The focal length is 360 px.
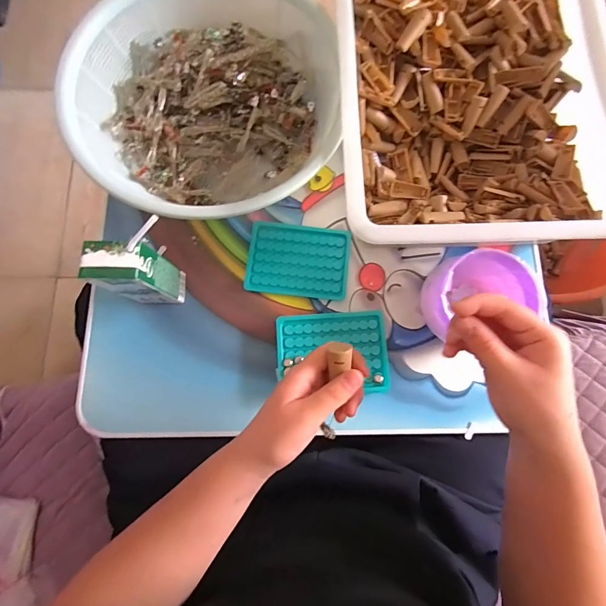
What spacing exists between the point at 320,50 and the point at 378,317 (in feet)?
1.13

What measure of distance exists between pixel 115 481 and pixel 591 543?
488mm

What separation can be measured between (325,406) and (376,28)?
17.91 inches

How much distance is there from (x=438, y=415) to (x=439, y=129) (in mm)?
370

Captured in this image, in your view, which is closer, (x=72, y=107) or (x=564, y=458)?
(x=564, y=458)

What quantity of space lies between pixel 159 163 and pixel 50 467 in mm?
441

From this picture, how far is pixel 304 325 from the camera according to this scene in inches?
17.22

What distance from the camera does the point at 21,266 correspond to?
1.07 metres

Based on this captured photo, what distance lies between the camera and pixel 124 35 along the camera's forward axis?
0.44 m

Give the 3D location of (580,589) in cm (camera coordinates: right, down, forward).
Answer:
(20.7, 21.3, 27.0)

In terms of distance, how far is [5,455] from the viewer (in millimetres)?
533

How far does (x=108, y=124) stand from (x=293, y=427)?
423 mm

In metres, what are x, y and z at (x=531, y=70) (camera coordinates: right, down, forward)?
(0.282, -0.287, 0.411)

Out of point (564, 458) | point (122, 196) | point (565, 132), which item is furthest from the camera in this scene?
point (565, 132)

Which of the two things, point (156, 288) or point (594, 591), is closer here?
point (594, 591)

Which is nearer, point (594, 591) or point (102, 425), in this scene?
point (594, 591)

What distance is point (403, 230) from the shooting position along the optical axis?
0.36 metres

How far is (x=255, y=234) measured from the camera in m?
0.47

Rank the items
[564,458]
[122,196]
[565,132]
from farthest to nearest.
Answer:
1. [565,132]
2. [122,196]
3. [564,458]

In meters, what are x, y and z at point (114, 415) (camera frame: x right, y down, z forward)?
(-0.231, 0.137, 0.459)

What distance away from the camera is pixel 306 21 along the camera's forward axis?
0.42m

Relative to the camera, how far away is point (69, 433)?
1.726 ft

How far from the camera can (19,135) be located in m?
1.08
